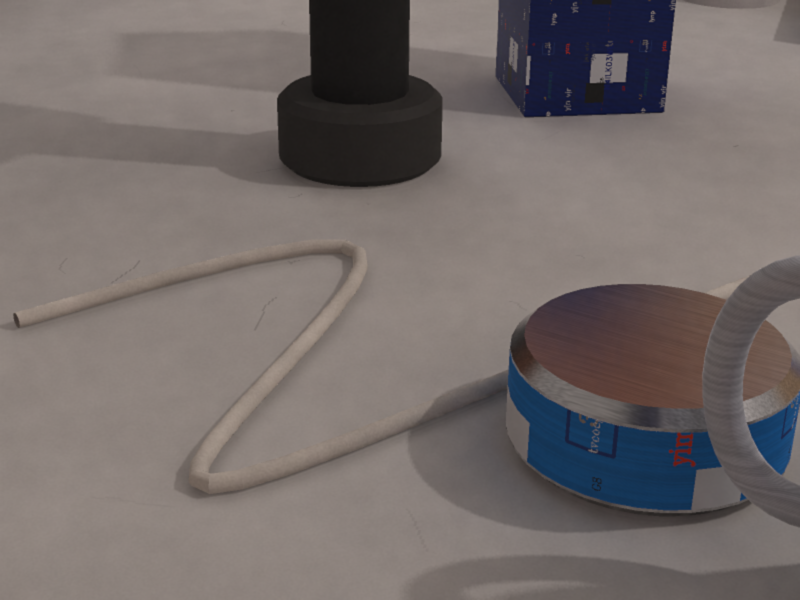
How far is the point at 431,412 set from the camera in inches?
15.38

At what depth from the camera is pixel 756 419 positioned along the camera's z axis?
13.28 inches

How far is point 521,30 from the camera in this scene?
2.171 feet

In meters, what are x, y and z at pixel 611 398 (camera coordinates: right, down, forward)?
(0.057, 0.027, 0.338)

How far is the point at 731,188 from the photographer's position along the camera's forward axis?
1.892 feet

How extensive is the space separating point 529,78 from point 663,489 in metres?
0.358

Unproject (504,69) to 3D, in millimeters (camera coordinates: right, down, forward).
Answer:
(59, -130, 708)

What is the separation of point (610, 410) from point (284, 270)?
190 mm

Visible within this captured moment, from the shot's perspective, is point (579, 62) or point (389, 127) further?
point (579, 62)

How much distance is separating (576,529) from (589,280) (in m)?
0.161

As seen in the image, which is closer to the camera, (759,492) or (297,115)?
(759,492)

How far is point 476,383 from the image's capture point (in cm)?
40.3

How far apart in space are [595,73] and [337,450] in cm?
35.4

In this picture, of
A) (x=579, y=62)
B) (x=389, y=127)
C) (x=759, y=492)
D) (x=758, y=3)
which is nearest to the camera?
(x=759, y=492)

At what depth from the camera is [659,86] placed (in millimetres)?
669

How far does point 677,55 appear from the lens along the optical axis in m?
0.781

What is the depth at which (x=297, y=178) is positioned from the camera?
0.583 metres

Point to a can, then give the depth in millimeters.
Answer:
[639, 398], 339 millimeters
